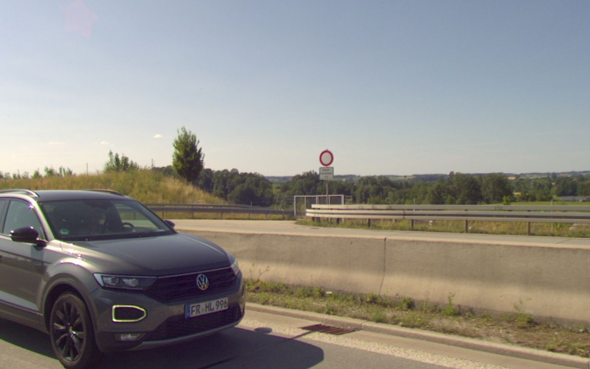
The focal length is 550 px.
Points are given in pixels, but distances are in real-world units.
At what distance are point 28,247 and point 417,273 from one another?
513cm

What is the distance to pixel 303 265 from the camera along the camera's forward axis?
8084mm

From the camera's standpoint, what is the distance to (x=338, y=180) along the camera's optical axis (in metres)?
25.6

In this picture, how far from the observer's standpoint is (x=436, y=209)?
19760mm

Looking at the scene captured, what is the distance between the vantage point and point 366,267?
746 centimetres

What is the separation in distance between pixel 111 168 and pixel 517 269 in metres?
50.4

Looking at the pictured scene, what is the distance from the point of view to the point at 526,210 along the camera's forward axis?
18.0 meters

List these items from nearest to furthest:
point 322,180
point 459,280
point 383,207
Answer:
point 459,280 < point 383,207 < point 322,180

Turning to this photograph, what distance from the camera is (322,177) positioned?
25.7 metres

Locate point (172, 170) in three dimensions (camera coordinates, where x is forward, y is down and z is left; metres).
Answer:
(44.99, -1.13, 10.26)

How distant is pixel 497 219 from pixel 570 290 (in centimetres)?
1281

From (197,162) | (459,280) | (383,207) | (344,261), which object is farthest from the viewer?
(197,162)

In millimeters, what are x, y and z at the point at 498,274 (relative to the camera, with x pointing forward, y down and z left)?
(6485, 1013, -2323)

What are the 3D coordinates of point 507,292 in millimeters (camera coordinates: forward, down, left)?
(6353, 1190, -2388)

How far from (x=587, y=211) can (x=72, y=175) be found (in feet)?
176

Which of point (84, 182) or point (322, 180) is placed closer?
point (322, 180)

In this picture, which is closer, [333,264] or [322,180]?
[333,264]

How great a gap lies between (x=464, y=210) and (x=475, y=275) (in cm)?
1302

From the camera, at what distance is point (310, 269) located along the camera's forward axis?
800 centimetres

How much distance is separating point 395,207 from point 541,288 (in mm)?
14570

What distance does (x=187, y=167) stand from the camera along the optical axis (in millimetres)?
44339

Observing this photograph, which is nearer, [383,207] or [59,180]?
[383,207]

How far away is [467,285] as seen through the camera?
262 inches
